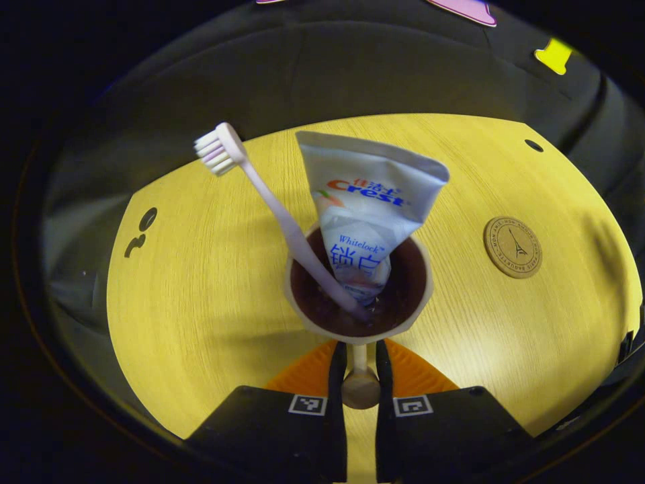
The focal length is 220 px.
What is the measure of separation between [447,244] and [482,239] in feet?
0.167

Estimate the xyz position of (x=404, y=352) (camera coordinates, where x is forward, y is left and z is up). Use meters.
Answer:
(0.107, -0.046, -0.076)

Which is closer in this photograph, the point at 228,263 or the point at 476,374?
the point at 476,374

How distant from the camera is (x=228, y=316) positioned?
194 mm

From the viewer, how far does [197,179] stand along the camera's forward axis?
0.309 metres

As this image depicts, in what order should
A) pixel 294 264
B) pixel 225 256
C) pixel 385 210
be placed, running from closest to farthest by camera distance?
1. pixel 385 210
2. pixel 294 264
3. pixel 225 256

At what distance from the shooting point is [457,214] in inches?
8.28

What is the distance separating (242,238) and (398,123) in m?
0.323

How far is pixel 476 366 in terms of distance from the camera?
0.428ft

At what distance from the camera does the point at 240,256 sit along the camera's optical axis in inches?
8.86

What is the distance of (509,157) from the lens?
24.9cm

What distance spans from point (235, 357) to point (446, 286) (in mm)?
221

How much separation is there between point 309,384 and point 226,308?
15.0 cm

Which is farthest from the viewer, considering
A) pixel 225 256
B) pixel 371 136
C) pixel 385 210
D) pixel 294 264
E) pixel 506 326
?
pixel 371 136

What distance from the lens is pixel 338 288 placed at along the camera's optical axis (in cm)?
11.3

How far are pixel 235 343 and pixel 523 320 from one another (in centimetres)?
30.1

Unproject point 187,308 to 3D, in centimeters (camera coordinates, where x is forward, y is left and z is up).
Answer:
(20.4, 16.2, -8.3)

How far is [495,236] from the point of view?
0.625 feet

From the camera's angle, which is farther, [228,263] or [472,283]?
[228,263]

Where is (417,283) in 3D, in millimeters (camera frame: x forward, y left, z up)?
(103, -49, -25)

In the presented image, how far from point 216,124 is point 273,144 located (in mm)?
110

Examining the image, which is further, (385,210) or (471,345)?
(471,345)

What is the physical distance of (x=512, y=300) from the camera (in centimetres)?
15.1
